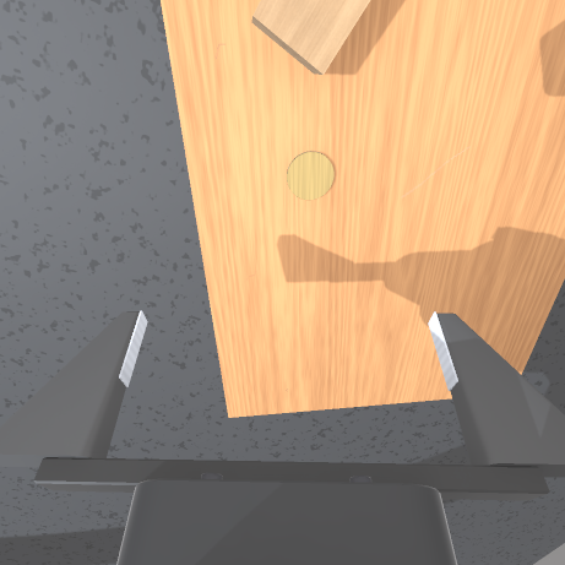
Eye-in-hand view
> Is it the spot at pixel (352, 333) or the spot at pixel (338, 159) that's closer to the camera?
the spot at pixel (338, 159)
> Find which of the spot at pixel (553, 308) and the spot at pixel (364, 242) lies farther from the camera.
the spot at pixel (553, 308)
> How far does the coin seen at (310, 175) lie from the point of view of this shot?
17.5 cm
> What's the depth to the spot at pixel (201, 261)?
19.6 cm
